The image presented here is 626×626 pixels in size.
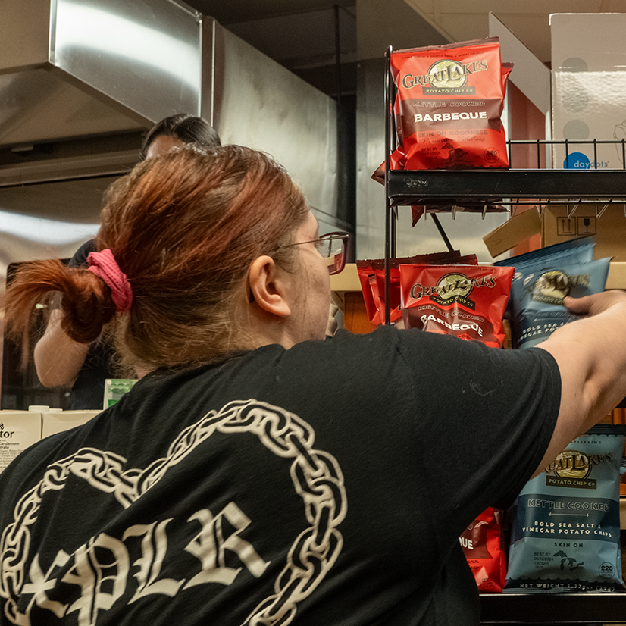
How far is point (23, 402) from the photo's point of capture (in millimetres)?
3127

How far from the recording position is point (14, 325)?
91 centimetres

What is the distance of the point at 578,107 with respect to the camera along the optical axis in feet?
4.24

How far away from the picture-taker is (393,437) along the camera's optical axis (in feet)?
2.37

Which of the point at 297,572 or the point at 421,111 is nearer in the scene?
the point at 297,572

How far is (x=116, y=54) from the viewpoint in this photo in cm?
265

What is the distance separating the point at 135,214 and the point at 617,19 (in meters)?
0.89

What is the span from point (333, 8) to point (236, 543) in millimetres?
3180

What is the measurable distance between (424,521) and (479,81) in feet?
2.24

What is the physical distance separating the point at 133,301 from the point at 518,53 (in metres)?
0.96

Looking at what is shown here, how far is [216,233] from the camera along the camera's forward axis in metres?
0.86

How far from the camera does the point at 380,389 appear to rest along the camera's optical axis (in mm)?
734

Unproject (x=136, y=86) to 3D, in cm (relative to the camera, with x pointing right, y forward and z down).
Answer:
(-60, 273, -77)

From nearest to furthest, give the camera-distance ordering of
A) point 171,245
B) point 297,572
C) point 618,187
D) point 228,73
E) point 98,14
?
1. point 297,572
2. point 171,245
3. point 618,187
4. point 98,14
5. point 228,73

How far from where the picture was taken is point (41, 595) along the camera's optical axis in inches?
29.8

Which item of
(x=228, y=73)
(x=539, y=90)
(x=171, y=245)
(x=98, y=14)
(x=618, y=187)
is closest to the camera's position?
(x=171, y=245)

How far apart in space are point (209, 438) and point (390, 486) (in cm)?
17

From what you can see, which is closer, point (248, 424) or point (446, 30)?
point (248, 424)

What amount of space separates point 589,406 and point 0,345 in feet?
9.11

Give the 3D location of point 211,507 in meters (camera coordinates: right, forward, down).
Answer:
(-0.09, 0.73, 0.18)

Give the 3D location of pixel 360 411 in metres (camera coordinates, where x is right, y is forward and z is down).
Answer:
(0.04, 0.73, 0.09)

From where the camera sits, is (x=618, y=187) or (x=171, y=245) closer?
(x=171, y=245)

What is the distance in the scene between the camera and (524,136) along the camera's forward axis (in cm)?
250
